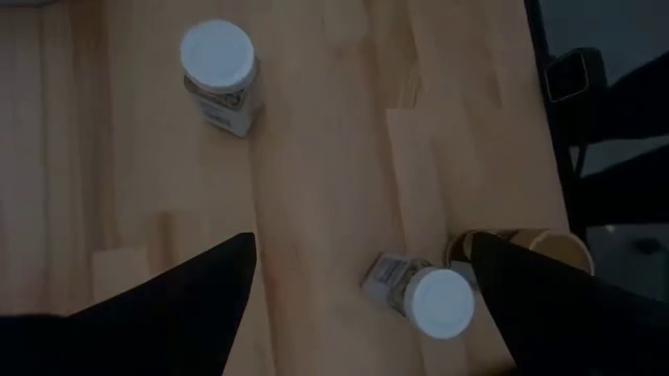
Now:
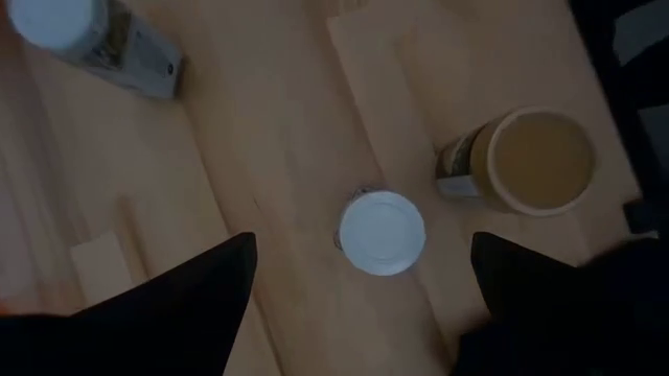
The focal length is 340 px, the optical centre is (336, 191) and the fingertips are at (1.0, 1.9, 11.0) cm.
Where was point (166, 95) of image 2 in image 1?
[241, 133]
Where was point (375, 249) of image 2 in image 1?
[437, 315]
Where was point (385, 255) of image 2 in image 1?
[443, 321]
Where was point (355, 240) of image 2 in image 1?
[425, 307]
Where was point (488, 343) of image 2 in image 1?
out of view
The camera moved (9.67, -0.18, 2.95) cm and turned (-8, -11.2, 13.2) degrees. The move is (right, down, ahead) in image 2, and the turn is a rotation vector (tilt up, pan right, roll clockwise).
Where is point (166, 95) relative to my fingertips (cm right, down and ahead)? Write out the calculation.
Match in image 1: (241, 133)
Lens distortion: small
With the camera's turn undone = (241, 133) rotated by (8, 11.2, -13.2) degrees = (292, 102)
Parallax in x = 292 − 166 = 126 px
Pixels from centre = 292 − 336 = -44 px
Depth = (focal length × move right − pixels from centre × move ahead) / parallax = (340 × 9.67 − (-44) × 2.95) / 126 = (3287.8 − (-129.8)) / 126 = 3417.6 / 126 = 27.1 cm
Right of the camera ≈ -13.7 cm
Down from the camera ≈ -7.7 cm
Offset = (right, down, depth) − fingertips = (-13.7, -7.7, 27.1) − (1.0, 1.9, 11.0) = (-14.7, -9.6, 16.1) cm
Is that point where the fingertips would close? no
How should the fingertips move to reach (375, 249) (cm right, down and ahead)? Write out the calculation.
Match in image 1: (437, 315)
Lens distortion: small
With the camera's turn undone = (437, 315) rotated by (8, 11.2, -13.2) degrees = (531, 237)
Parallax in x = 531 − 375 = 156 px
Pixels from centre = 531 − 336 = 195 px
Depth = (focal length × move right − pixels from centre × move ahead) / parallax = (340 × 9.67 − 195 × 2.95) / 156 = (3287.8 − 575.25) / 156 = 2712.55 / 156 = 17.4 cm
Right of the camera = (x − centre x) × depth / focal length = (375 − 336) × 17.4 / 340 = 2.0 cm
Down from the camera = (y − centre y) × depth / focal length = (249 − 191) × 17.4 / 340 = 3.0 cm
Offset = (right, down, depth) − fingertips = (2.0, 3.0, 17.4) − (1.0, 1.9, 11.0) = (1.0, 1.1, 6.4) cm
Is that point where the fingertips would close? no
